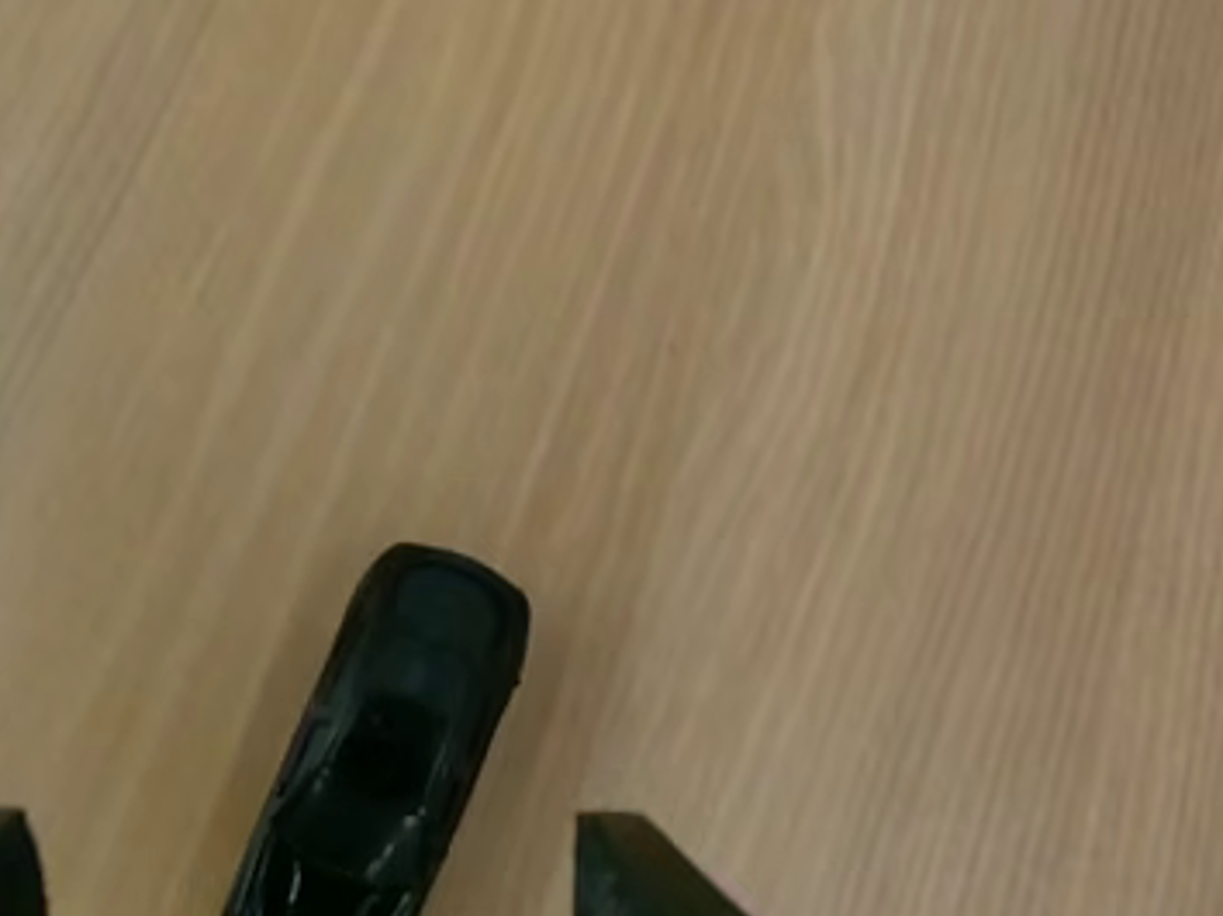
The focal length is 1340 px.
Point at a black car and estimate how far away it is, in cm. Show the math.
Position in the image: (357, 827)
Opposite edges: (295, 738), (464, 808)
Size in the image = sqrt((464 - 295)**2 + (808 - 738)**2) = 183 px
Actual size ~ 2.7 cm
Distance = focal length * actual size / size in the image = 1340 * 2.7 / 183 = 19.8 cm
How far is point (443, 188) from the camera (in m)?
0.234
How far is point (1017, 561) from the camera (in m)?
0.231
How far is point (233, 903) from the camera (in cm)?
19.2
